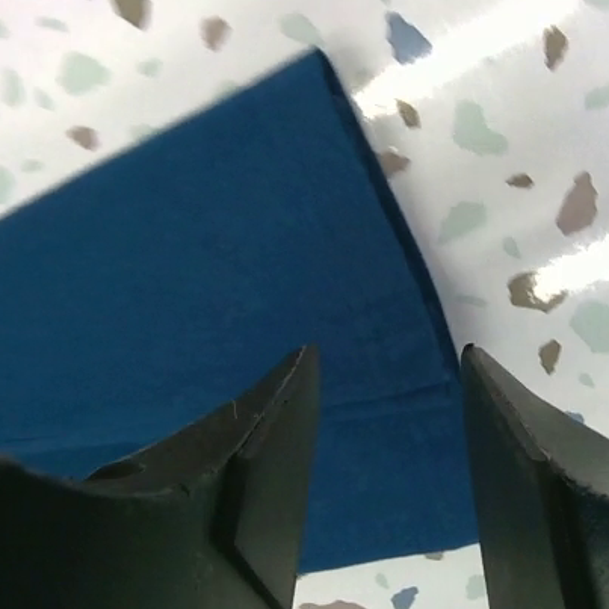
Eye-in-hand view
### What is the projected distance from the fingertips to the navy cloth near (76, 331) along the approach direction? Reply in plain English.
About 2.2 inches.

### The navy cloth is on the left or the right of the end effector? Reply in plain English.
left

